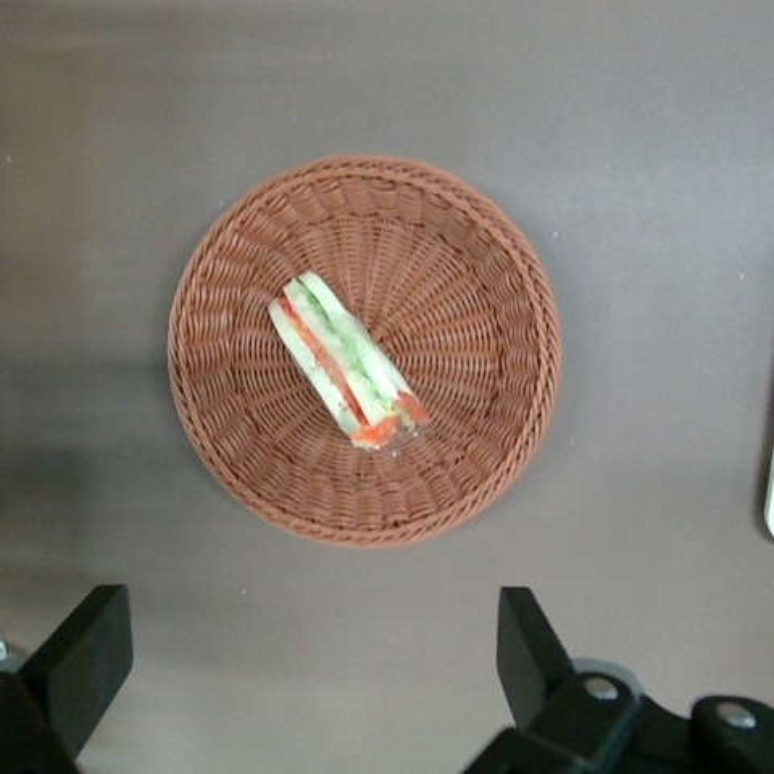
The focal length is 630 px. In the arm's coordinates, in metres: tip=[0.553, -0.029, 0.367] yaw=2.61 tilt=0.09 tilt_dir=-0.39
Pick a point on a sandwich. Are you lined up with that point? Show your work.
Sandwich: pixel (349, 362)
Going straight down, the gripper lands at: (377, 409)
Error right in the picture ≈ -0.021 m
Error up in the picture ≈ 0.027 m
Picture right, in the arm's axes = (cos(yaw), sin(yaw)) = (cos(2.61), sin(2.61)) = (-0.862, 0.507)
Picture up, in the arm's axes = (-sin(yaw), cos(yaw)) = (-0.507, -0.862)
Move = error right × picture right + error up × picture up = -0.021 × (-0.862, 0.507) + 0.027 × (-0.507, -0.862) = (0.004, -0.034) m
Target = tip + move = (0.553, -0.029) + (0.004, -0.034) = (0.557, -0.063) m
Length of the move = √(0.004² + (-0.034)²) = 0.034 m
Lined up (within 0.02 m)? 0.034 ≥ 0.02, so no
